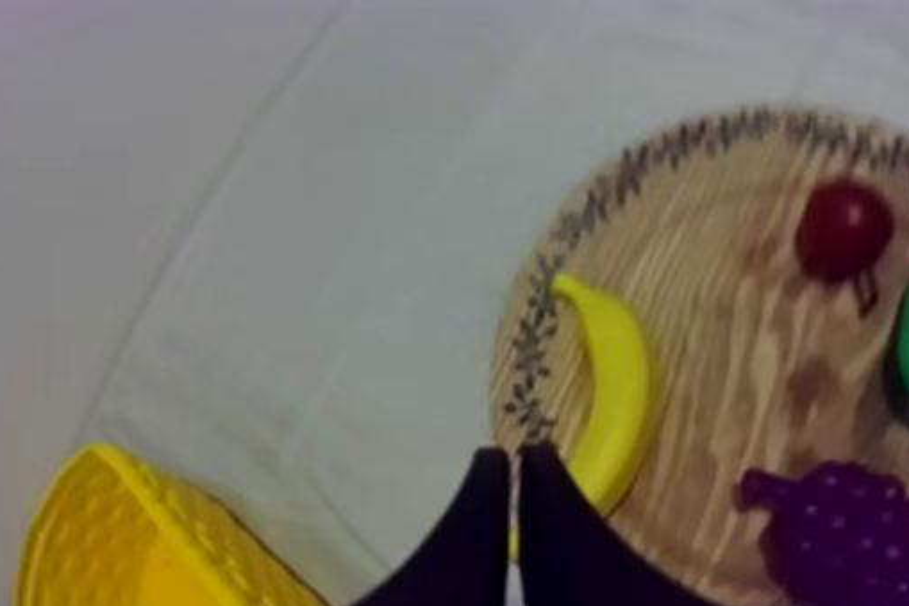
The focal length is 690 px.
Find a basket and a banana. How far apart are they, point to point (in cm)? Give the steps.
Basket: pixel (127, 580), depth ≈ 45.1 cm
Banana: pixel (613, 385), depth ≈ 35.3 cm
Offset in the image plane ≈ 38.0 cm
Depth offset = 45.1 - 35.3 = 9.8 cm
Total distance = √(offset in the image plane² + depth offset²) = √(38.0² + 9.8²) = 39.2 cm
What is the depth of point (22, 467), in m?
0.515
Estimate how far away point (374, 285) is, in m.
0.468
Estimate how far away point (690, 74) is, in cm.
43.4
